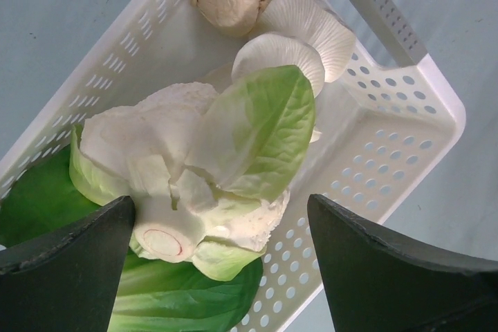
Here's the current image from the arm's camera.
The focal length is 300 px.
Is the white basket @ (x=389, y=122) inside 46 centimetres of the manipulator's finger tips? Yes.
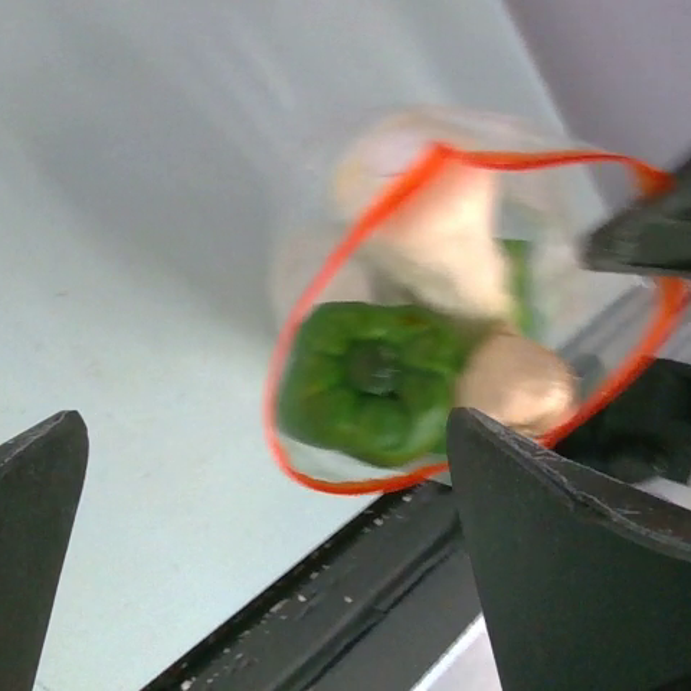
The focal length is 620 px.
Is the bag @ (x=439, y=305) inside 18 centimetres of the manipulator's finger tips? Yes.
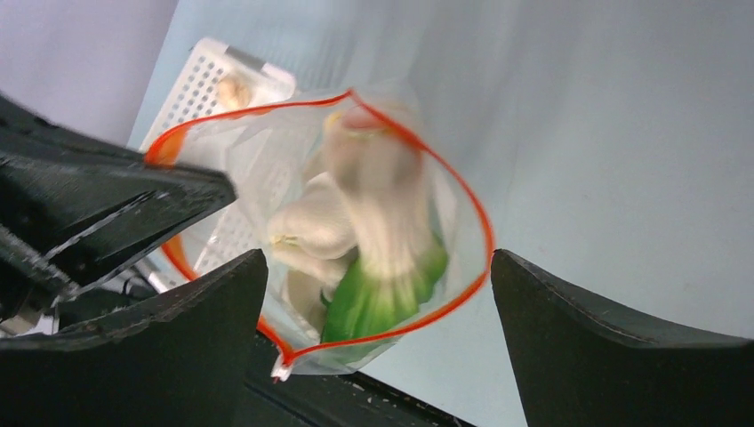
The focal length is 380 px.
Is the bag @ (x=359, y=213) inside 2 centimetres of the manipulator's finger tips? No.
